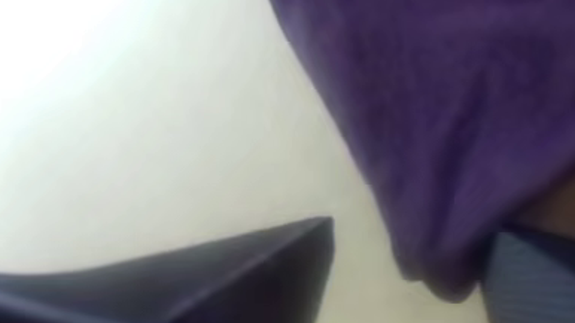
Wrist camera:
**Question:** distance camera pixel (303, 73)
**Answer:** It's roughly 160 mm from the lens.

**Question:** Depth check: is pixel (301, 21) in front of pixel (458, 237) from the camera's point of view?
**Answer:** no

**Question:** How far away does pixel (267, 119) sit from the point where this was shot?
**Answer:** Looks like 167 mm.

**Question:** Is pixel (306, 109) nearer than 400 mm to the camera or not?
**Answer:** yes

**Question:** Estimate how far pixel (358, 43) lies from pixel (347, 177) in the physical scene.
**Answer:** 40 mm

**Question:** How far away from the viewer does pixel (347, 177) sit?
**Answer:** I'd estimate 151 mm.

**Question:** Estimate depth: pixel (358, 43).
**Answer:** Roughly 133 mm from the viewpoint.

